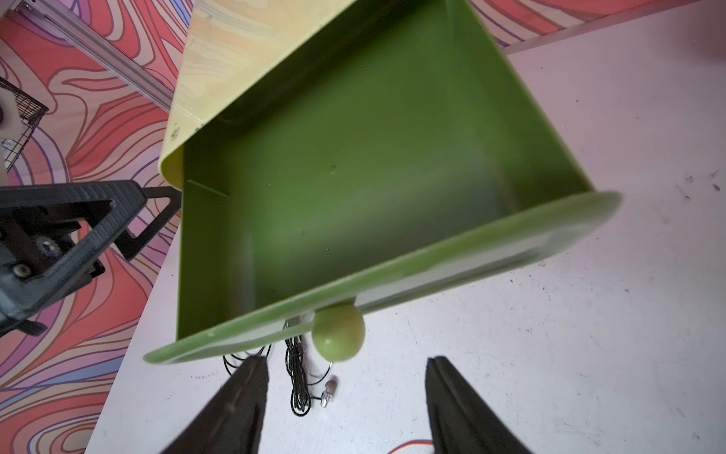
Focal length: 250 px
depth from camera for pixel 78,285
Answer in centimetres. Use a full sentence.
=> From where the picture was taken, pixel 78,285 is about 17.0 centimetres away.
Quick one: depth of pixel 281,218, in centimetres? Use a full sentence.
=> In this image, the depth of pixel 281,218 is roughly 18.0 centimetres.
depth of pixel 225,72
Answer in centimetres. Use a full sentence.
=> Pixel 225,72 has a depth from the camera of 15.2 centimetres.
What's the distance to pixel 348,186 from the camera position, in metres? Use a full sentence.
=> Pixel 348,186 is at a depth of 0.158 metres.
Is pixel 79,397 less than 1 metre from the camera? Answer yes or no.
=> yes
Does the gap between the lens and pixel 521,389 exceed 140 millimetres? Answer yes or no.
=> yes
